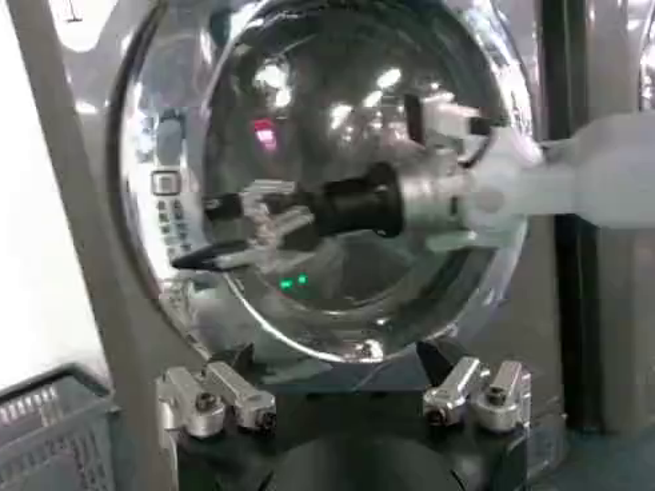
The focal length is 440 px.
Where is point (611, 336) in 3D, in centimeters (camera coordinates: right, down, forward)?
(50.1, 16.1, 77.7)

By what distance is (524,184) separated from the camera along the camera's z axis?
0.405 m

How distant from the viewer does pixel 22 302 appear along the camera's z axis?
0.945m

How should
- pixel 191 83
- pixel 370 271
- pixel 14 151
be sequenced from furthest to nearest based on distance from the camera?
pixel 14 151, pixel 370 271, pixel 191 83

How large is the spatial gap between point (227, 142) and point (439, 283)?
13.20 inches

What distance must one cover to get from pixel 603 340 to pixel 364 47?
25.51 inches

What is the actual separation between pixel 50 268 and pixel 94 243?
60.8cm

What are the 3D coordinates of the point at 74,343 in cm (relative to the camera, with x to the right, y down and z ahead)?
(-59.3, 22.9, 101.1)

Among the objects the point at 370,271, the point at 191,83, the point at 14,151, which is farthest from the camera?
the point at 14,151

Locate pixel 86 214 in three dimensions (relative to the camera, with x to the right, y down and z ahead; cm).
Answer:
(-26.6, -3.4, 47.9)

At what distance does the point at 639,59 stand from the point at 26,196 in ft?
3.886

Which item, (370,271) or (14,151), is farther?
(14,151)

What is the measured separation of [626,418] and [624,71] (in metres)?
0.598

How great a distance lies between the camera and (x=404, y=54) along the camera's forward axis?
560mm

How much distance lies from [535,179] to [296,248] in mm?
227

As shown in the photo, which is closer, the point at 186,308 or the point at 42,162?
the point at 186,308

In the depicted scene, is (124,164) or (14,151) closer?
(124,164)

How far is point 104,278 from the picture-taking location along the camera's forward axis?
494 mm

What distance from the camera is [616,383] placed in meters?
0.787

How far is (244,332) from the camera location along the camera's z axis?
493mm

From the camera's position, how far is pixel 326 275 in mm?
592

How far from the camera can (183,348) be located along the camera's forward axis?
20.70 inches

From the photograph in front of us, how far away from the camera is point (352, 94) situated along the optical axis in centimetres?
55.8
